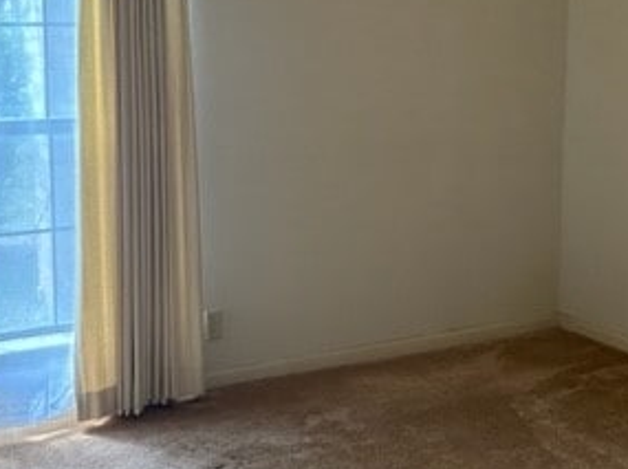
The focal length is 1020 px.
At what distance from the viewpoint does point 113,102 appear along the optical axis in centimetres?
352

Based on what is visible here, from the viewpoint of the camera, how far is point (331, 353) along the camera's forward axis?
4301mm

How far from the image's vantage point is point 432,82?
4327mm

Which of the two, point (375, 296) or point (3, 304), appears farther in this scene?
point (375, 296)

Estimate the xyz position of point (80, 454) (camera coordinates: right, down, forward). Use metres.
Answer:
(-0.78, 0.73, 3.46)

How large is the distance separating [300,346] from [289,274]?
313 mm

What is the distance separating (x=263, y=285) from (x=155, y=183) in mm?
692

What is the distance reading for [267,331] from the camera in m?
4.13

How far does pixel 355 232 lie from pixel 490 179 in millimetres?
721

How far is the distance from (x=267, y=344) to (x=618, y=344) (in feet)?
5.20

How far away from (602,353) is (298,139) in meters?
1.65

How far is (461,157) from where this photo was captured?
176 inches

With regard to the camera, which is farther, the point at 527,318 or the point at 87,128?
the point at 527,318

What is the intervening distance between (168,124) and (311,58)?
71 centimetres

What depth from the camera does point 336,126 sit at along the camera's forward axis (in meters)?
4.12

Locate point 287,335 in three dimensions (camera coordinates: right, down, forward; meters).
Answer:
(-0.11, 0.40, 4.18)

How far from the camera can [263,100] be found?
12.9 feet

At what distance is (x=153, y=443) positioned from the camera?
3546 mm

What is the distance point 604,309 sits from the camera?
15.3 ft

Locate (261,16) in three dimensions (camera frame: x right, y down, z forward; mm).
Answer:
(-203, -836, 3869)

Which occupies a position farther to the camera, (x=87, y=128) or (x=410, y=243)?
(x=410, y=243)
